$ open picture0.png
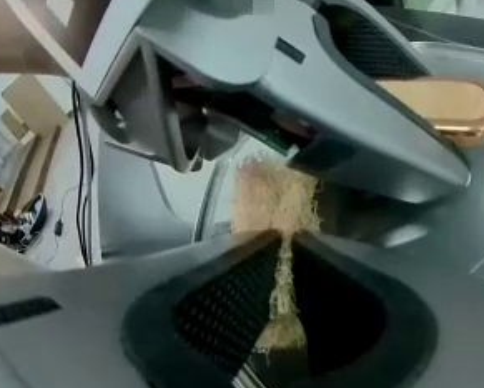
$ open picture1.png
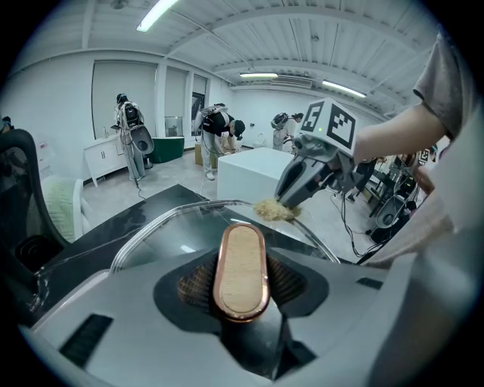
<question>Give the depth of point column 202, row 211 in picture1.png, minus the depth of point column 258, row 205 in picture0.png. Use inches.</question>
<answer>3.1 inches.</answer>
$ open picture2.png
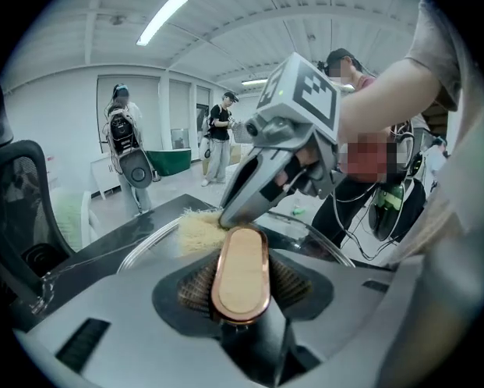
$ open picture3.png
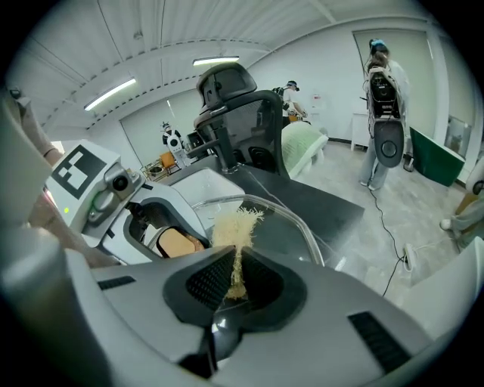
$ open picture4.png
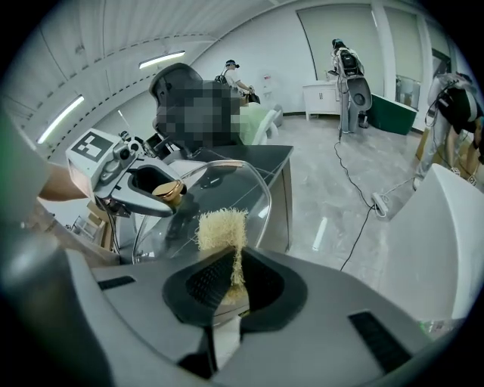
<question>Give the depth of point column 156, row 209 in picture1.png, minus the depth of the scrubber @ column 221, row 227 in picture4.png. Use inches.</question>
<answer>2.6 inches.</answer>
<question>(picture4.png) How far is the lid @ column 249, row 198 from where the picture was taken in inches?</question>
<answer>About 7.4 inches.</answer>
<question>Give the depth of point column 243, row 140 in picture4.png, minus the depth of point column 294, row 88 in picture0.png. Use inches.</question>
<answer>29.3 inches.</answer>
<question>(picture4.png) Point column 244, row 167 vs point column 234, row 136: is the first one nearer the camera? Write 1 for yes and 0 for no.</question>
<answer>1</answer>
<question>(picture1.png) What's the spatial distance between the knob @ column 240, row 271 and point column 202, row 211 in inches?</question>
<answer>About 5.8 inches.</answer>
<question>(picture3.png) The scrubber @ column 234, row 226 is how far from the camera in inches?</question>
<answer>About 5.0 inches.</answer>
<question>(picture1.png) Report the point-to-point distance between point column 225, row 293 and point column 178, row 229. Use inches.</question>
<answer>About 5.3 inches.</answer>
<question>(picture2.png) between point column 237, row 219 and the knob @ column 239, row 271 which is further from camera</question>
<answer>Point column 237, row 219.</answer>
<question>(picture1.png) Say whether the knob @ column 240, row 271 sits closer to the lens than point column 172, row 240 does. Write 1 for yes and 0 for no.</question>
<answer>1</answer>
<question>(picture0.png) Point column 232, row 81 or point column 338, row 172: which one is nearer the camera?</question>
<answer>Point column 232, row 81.</answer>
